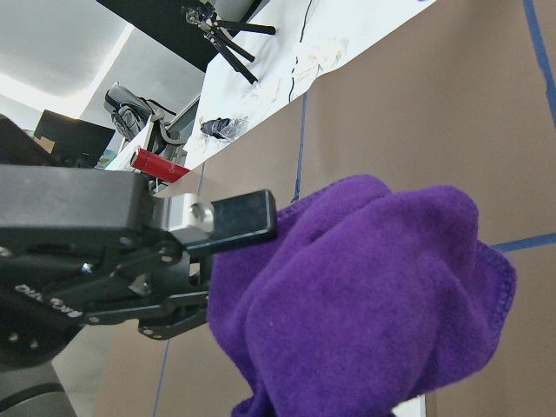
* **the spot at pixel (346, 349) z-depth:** 12.4 cm
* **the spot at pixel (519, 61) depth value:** 46.0 cm
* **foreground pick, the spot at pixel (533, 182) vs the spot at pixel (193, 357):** the spot at pixel (533, 182)
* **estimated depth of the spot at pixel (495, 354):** 37.4 cm
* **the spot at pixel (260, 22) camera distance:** 145.8 cm
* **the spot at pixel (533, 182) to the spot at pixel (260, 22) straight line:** 128.2 cm
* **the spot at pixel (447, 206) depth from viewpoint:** 14.7 cm
